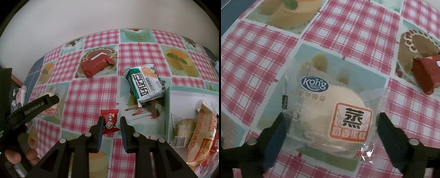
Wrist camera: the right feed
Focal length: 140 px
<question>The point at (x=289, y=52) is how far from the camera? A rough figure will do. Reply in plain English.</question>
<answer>The estimated depth of the point at (x=289, y=52) from the camera is 16 centimetres.</answer>
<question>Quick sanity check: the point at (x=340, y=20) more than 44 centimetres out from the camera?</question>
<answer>No.</answer>
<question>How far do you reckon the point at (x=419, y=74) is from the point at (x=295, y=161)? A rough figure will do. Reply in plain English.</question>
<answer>The direct distance between the point at (x=419, y=74) and the point at (x=295, y=161) works out to 18 centimetres.</answer>
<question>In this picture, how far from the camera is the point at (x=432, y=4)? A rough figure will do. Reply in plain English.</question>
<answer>In camera coordinates, the point at (x=432, y=4) has a depth of 22 centimetres.</answer>
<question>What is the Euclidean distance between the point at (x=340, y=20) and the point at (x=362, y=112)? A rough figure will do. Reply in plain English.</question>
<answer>From the point at (x=340, y=20) to the point at (x=362, y=112) it is 14 centimetres.</answer>
